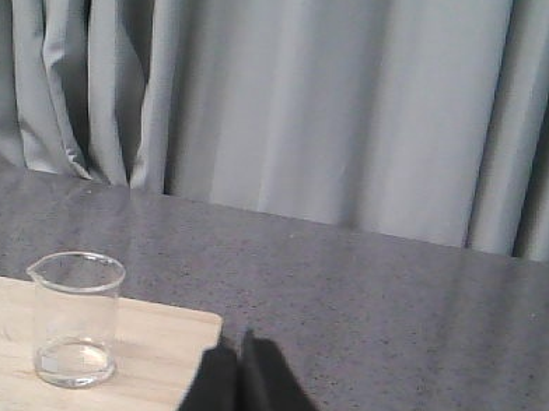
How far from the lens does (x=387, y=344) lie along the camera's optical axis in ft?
1.706

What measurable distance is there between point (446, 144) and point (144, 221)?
0.330 meters

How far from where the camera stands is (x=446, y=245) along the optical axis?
30.55 inches

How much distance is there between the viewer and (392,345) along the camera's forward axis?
1.703 feet

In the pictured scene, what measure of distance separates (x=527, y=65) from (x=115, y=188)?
46.2cm

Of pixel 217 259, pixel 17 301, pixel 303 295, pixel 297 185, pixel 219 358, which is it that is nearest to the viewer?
pixel 219 358

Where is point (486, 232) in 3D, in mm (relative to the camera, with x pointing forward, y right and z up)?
(771, 234, -30)

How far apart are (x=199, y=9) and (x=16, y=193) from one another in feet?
0.921

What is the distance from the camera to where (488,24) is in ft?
2.294

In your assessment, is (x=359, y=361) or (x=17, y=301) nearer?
(x=17, y=301)

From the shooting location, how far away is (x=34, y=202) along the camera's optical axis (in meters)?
0.699

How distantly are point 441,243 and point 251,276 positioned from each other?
271mm

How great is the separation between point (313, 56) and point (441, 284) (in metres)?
0.272

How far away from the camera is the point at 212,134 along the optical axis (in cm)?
79.9

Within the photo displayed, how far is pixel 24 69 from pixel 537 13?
54.7cm

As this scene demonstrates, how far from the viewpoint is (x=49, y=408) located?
0.347 metres

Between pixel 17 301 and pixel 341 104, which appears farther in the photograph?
pixel 341 104

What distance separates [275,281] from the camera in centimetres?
60.1

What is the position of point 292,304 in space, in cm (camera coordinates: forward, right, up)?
(56.2, 1.4, -8.1)

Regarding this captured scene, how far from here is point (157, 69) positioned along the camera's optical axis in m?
0.746

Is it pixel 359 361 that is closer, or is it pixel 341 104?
pixel 359 361

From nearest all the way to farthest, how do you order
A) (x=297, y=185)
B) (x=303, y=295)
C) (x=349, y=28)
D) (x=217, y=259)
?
(x=303, y=295)
(x=217, y=259)
(x=349, y=28)
(x=297, y=185)

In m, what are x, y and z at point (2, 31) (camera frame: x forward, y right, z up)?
(0.768, -0.309, 0.197)
